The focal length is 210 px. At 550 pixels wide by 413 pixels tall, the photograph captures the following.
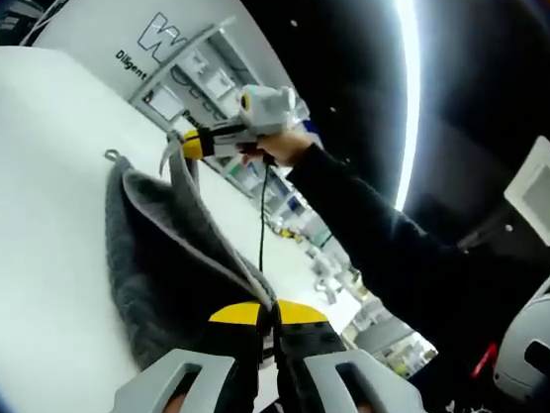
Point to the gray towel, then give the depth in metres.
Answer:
[159,258], 0.180 metres

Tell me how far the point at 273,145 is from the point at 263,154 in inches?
1.79

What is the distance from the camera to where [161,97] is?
1.849 meters

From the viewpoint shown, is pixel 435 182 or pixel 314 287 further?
pixel 435 182

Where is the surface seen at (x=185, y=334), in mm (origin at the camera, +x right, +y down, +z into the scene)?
(-67, 97, 128)

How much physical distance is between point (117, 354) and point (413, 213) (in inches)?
200.37

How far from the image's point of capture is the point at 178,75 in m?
2.075

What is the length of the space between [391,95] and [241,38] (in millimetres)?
2203

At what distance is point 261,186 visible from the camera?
3.642m

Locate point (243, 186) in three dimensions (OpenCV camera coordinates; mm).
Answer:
(-483, -308, 3225)

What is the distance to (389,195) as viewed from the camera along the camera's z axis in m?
4.432

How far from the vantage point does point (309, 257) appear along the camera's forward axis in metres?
1.600

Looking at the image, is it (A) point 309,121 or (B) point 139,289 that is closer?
(B) point 139,289

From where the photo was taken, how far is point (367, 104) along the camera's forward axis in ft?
8.719

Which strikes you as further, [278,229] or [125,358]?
[278,229]

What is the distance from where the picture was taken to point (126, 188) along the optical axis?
22.6cm

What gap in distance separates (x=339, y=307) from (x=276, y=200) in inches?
129.56

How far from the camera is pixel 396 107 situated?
2.289 meters
